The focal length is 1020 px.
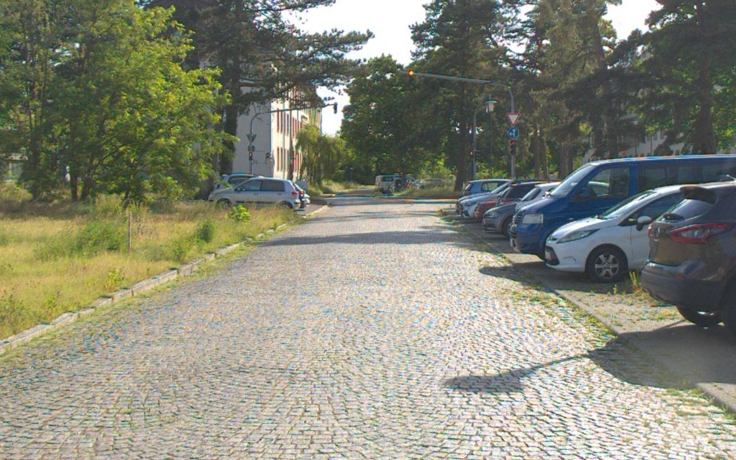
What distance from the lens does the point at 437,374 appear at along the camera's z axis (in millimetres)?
8091

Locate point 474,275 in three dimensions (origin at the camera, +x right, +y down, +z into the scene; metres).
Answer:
(1.74, 0.71, 16.76)

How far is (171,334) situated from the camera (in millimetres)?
10384

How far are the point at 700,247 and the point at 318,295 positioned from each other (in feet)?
17.5

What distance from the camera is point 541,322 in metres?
11.3

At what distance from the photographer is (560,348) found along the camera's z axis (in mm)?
9421

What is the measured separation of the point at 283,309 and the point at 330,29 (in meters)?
53.2

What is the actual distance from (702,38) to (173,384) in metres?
36.9

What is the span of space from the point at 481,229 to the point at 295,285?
17264mm

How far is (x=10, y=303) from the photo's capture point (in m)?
11.3

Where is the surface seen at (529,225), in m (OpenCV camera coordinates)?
(3.00, -0.08, 18.96)

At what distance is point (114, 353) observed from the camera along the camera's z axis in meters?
9.19

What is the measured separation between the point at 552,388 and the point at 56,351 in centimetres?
480

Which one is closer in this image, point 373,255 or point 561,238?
point 561,238

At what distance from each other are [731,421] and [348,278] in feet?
30.6

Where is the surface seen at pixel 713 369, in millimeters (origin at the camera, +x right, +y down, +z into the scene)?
(2917, 1123, 8612)

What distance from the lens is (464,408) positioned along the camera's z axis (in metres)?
6.91

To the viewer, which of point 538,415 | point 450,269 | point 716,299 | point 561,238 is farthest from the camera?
point 450,269

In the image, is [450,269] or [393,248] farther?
[393,248]

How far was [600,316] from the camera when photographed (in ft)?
39.3

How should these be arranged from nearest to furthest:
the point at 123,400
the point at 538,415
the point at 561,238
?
the point at 538,415, the point at 123,400, the point at 561,238

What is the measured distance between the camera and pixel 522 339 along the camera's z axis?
9912 millimetres

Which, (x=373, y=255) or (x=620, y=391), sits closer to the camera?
(x=620, y=391)
